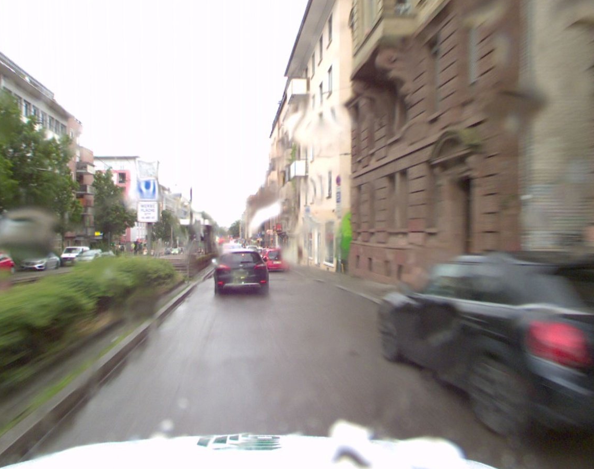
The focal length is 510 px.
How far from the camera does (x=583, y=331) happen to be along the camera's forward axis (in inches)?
156

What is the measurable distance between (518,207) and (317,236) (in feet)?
79.4

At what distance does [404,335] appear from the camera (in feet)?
20.7

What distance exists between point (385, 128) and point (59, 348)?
15461mm

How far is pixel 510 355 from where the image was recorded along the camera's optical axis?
12.9ft

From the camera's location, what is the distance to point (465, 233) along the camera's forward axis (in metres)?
13.7

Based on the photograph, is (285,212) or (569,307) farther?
(285,212)

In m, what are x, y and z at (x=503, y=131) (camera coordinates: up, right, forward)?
(2.16, 4.29, 11.54)

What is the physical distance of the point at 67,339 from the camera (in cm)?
638

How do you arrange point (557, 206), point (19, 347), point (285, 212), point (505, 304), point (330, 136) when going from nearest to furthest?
point (505, 304) → point (19, 347) → point (557, 206) → point (330, 136) → point (285, 212)

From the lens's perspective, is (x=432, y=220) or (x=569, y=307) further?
(x=432, y=220)

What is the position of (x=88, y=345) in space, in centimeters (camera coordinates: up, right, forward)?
(-157, -300, 685)

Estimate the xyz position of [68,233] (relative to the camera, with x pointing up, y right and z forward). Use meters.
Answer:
(0.08, -28.97, 60.26)

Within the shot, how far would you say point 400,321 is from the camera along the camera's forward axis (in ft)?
20.6

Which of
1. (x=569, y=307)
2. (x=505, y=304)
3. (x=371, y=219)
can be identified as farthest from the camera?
(x=371, y=219)

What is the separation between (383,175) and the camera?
19674 millimetres

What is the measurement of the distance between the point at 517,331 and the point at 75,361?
500 cm

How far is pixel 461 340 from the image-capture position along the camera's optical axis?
4812 millimetres

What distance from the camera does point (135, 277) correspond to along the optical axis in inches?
433

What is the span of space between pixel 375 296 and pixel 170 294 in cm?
582

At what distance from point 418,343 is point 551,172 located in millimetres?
7576

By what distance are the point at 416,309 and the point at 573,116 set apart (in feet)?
26.6
